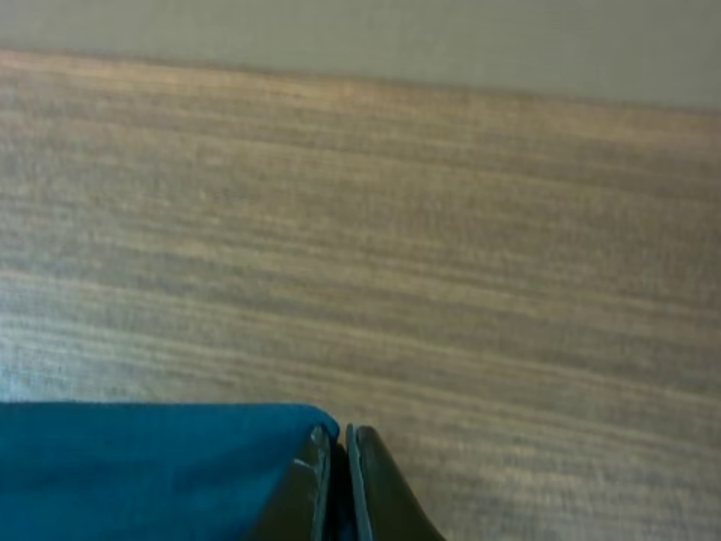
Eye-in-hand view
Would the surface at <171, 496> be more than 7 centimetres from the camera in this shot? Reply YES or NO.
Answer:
YES
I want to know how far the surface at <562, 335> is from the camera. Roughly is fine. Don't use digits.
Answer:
fourteen centimetres
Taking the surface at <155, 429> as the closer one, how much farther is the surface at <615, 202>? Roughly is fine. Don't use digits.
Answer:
five centimetres
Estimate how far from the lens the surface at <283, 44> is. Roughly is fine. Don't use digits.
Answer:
nineteen centimetres
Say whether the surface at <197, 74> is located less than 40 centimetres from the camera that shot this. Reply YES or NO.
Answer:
YES
